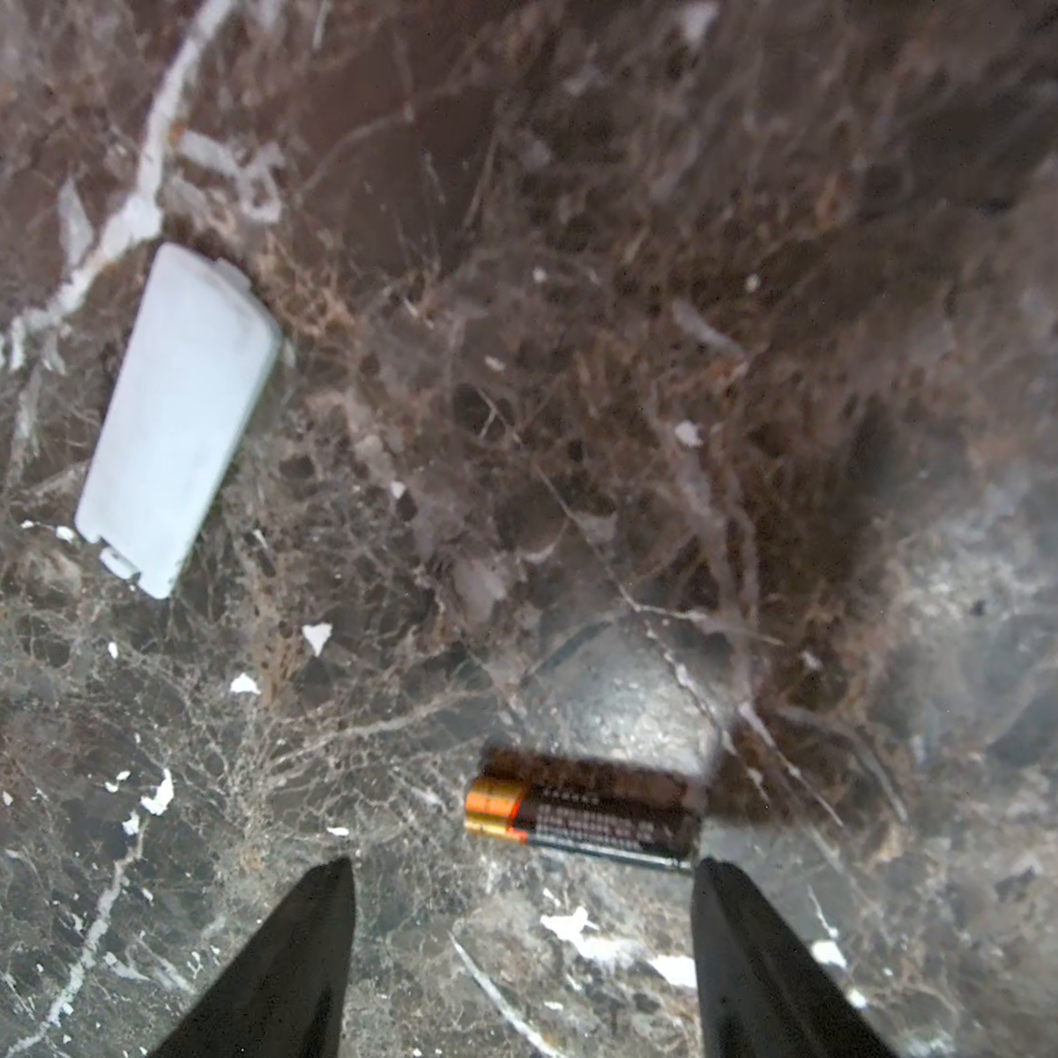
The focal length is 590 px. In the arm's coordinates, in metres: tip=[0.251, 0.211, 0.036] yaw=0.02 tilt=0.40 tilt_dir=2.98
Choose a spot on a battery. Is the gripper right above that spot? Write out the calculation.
Battery: pixel (525, 813)
Spot straight below the gripper: (548, 812)
Gap right in the picture ≈ -0.004 m
Gap up in the picture ≈ -0.002 m
Picture right, in the arm's axes = (cos(yaw), sin(yaw)) = (cos(0.02), sin(0.02)) = (1.000, 0.020)
Picture up, in the arm's axes = (-sin(yaw), cos(yaw)) = (-0.020, 1.000)
Move = gap right × picture right + gap up × picture up = -0.004 × (1.000, 0.020) + (-0.002) × (-0.020, 1.000) = (-0.004, -0.002) m
Target = tip + move = (0.251, 0.211) + (-0.004, -0.002) = (0.247, 0.209) m
Length of the move = √((-0.004)² + (-0.002)²) = 0.004 m
Lined up (within 0.02 m)? 0.004 < 0.02, so yes
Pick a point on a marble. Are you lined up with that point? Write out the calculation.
Marble: pixel (808, 457)
Spot straight below the gripper: (548, 812)
Gap right in the picture ≈ 0.033 m
Gap up in the picture ≈ 0.062 m
Picture right, in the arm's axes = (cos(yaw), sin(yaw)) = (cos(0.02), sin(0.02)) = (1.000, 0.020)
Picture up, in the arm's axes = (-sin(yaw), cos(yaw)) = (-0.020, 1.000)
Move = gap right × picture right + gap up × picture up = 0.033 × (1.000, 0.020) + 0.062 × (-0.020, 1.000) = (0.032, 0.063) m
Target = tip + move = (0.251, 0.211) + (0.032, 0.063) = (0.283, 0.274) m
Length of the move = √(0.032² + 0.063²) = 0.071 m
Lined up (within 0.02 m)? 0.071 ≥ 0.02, so no
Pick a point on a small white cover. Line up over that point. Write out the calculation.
Small white cover: pixel (203, 339)
Spot straight below the gripper: (548, 812)
Gap right in the picture ≈ -0.064 m
Gap up in the picture ≈ 0.075 m
Picture right, in the arm's axes = (cos(yaw), sin(yaw)) = (cos(0.02), sin(0.02)) = (1.000, 0.020)
Picture up, in the arm's axes = (-sin(yaw), cos(yaw)) = (-0.020, 1.000)
Move = gap right × picture right + gap up × picture up = -0.064 × (1.000, 0.020) + 0.075 × (-0.020, 1.000) = (-0.066, 0.074) m
Target = tip + move = (0.251, 0.211) + (-0.066, 0.074) = (0.185, 0.285) m
Length of the move = √((-0.066)² + 0.074²) = 0.099 m
Lined up to begin with (within 0.02 m)? 0.099 ≥ 0.02, so no
